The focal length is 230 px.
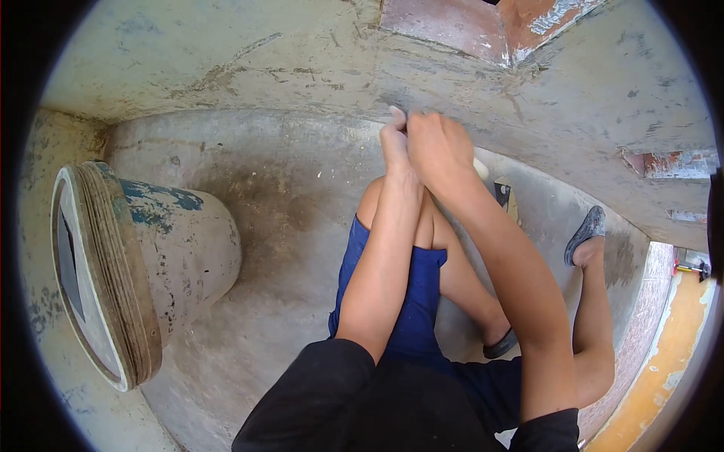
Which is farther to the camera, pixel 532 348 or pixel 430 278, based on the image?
pixel 430 278

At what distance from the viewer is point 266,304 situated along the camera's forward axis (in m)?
0.484

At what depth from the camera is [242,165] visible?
454 mm

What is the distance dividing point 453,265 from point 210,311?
59.7 centimetres

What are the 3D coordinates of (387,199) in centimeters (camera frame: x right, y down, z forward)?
(2.3, -3.8, 32.6)

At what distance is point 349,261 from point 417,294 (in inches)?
5.10

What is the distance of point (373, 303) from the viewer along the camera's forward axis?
319 millimetres

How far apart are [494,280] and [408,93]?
0.297 meters

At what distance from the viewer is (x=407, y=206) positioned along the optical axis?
1.052 ft

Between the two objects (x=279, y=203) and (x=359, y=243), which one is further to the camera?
(x=279, y=203)

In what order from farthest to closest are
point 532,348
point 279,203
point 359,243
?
point 279,203
point 359,243
point 532,348

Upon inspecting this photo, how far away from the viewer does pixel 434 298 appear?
418 millimetres

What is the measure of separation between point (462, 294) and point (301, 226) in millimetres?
368

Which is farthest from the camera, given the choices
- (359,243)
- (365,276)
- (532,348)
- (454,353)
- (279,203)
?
(454,353)

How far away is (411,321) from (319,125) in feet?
1.427

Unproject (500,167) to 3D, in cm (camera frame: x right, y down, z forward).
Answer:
(32.1, -14.6, 49.9)

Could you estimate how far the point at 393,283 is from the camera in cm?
32.5

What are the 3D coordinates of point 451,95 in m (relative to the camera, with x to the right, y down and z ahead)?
(0.117, -0.191, 0.285)

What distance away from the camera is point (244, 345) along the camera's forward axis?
48.8cm

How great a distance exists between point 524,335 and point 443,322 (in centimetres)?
31.5

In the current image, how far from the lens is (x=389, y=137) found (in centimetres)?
31.7

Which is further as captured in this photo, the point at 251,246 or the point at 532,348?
the point at 251,246

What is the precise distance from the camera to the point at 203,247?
29.9cm
